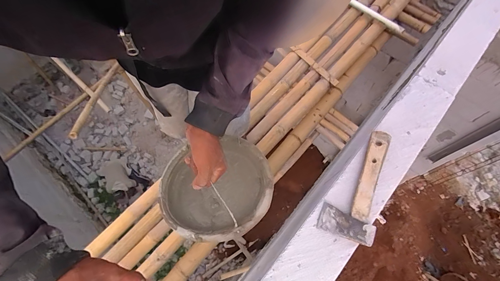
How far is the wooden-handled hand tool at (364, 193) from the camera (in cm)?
50.9
